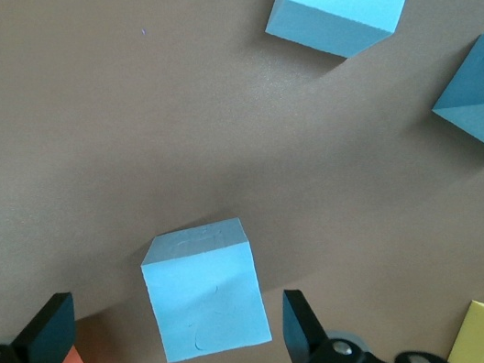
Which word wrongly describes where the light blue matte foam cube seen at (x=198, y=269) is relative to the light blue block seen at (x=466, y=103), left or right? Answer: right
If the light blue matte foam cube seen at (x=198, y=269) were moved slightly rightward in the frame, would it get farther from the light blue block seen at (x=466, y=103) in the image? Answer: no
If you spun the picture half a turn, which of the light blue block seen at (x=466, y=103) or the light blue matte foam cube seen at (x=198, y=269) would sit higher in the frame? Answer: the light blue matte foam cube
